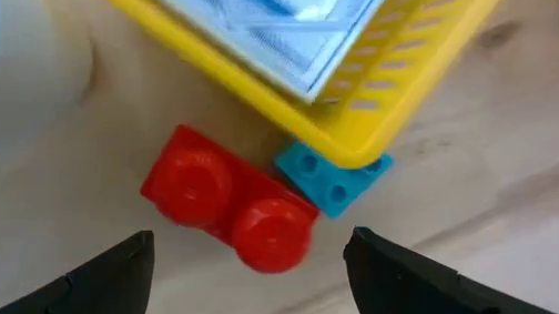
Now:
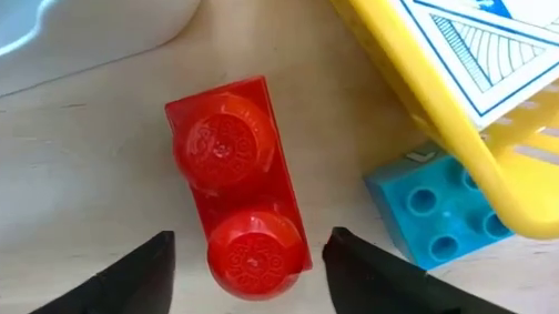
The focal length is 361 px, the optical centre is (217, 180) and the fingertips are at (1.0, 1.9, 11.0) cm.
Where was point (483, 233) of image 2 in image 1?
[363, 174]
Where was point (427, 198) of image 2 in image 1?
[311, 160]
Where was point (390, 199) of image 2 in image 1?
[285, 170]
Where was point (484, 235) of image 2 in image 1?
[364, 176]
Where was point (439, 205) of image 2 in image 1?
[321, 164]
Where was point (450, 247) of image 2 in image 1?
[343, 193]
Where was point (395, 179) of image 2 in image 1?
[282, 155]
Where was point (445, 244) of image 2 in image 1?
[339, 191]
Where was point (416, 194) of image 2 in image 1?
[303, 161]
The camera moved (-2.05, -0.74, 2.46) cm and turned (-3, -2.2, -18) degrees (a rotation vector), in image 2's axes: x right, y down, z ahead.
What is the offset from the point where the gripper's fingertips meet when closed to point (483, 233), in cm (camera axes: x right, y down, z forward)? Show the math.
In image 1: (363, 174)
Lens distortion: small
Without the rotation = (363, 174) rotated by (3, 2.2, 18) degrees = (377, 203)
Parallax in x = 377 - 483 = -106 px
Pixels from centre = 377 - 217 = 160 px
Depth = (focal length * move right - pixels from centre * move ahead) / parallax = (361 * (-2.05) - 160 * 2.46) / (-106) = (-740.05 - 393.6) / (-106) = -1133.65 / (-106) = 10.7 cm
Right of the camera = (x - centre x) * depth / focal length = (483 - 217) * 10.7 / 361 = 7.9 cm
Down from the camera = (y - centre y) * depth / focal length = (233 - 180) * 10.7 / 361 = 1.6 cm
Offset = (right, down, depth) - fingertips = (7.9, 1.6, 10.7) - (1.0, 1.9, 11.0) = (6.9, -0.3, -0.3) cm
Between the fingers? no
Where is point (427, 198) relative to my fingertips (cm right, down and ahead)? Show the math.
In image 1: (311, 160)
Lens distortion: small
Without the rotation = (311, 160) rotated by (3, 2.2, 18) degrees = (331, 174)
Parallax in x = 331 - 427 = -96 px
Pixels from centre = 331 - 217 = 114 px
Depth = (focal length * move right - pixels from centre * move ahead) / parallax = (361 * (-2.05) - 114 * 2.46) / (-96) = (-740.05 - 280.44) / (-96) = -1020.49 / (-96) = 10.6 cm
Right of the camera = (x - centre x) * depth / focal length = (427 - 217) * 10.6 / 361 = 6.2 cm
Down from the camera = (y - centre y) * depth / focal length = (198 - 180) * 10.6 / 361 = 0.5 cm
Offset = (right, down, depth) - fingertips = (6.2, 0.5, 10.6) - (1.0, 1.9, 11.0) = (5.2, -1.4, -0.4) cm
Between the fingers? no
